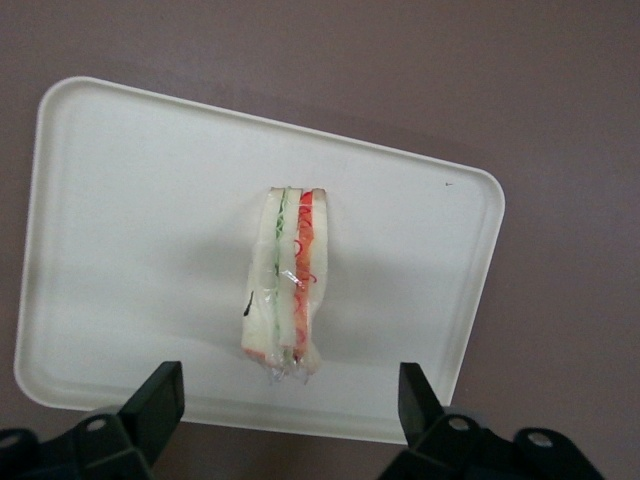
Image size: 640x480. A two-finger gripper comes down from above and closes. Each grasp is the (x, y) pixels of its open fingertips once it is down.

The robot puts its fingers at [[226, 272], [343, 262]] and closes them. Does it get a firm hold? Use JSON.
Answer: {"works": true}

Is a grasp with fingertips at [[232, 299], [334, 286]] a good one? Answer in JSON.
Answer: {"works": true}

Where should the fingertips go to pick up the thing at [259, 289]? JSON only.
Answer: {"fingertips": [[233, 277], [336, 281]]}

